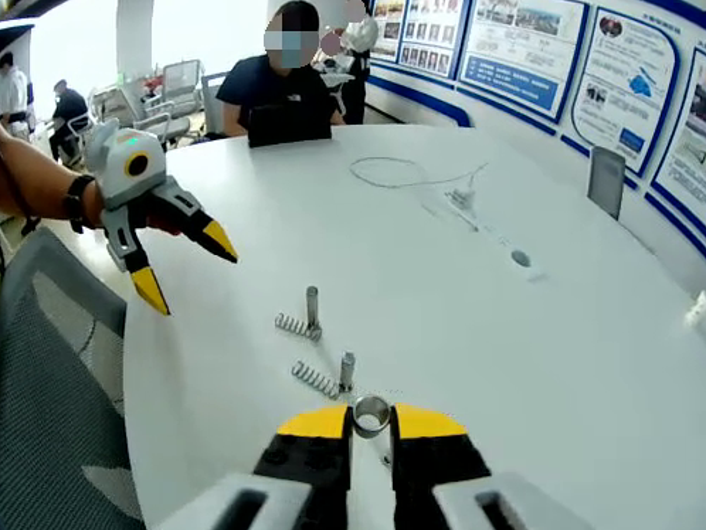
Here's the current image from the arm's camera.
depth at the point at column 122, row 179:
210 mm
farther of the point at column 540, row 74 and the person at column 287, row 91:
The point at column 540, row 74
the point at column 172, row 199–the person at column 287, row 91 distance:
875 mm
